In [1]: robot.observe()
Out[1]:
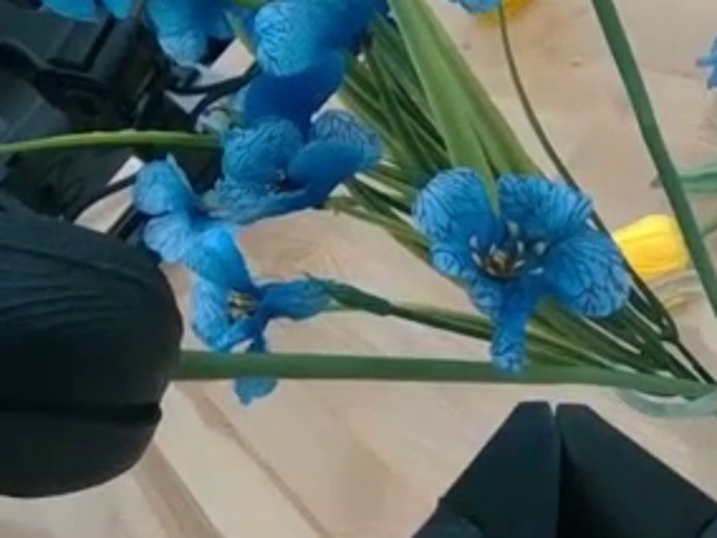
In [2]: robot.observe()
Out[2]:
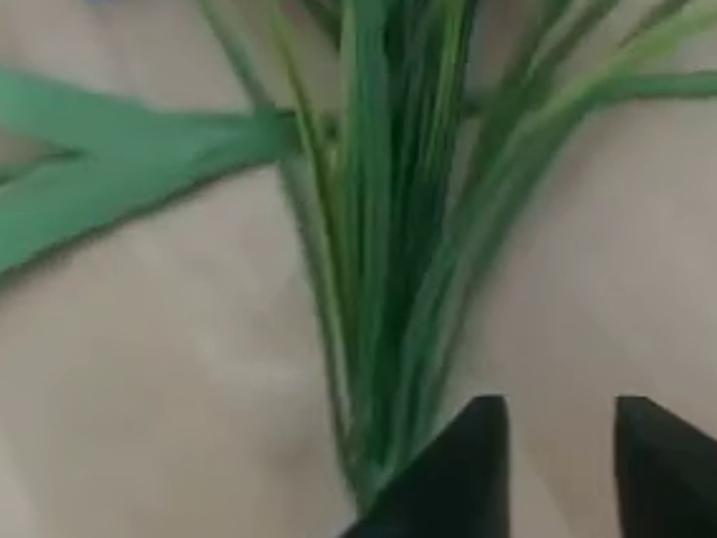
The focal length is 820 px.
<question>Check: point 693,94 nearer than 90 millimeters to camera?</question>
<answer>no</answer>
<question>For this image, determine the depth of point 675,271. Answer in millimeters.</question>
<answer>~165 millimeters</answer>
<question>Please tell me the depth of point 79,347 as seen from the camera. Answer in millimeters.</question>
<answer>~190 millimeters</answer>
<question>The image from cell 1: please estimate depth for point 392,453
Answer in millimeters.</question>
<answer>~449 millimeters</answer>
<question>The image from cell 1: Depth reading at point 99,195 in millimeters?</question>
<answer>~810 millimeters</answer>
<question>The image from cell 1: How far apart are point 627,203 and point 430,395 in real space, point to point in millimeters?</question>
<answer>~154 millimeters</answer>
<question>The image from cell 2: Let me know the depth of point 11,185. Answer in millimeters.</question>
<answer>~187 millimeters</answer>
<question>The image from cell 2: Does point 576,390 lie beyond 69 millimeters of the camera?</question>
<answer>yes</answer>
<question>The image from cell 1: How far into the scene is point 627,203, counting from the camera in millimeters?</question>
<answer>~441 millimeters</answer>
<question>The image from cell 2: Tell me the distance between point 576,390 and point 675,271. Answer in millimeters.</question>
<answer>~33 millimeters</answer>
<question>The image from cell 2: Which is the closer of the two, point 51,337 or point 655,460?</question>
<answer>point 655,460</answer>
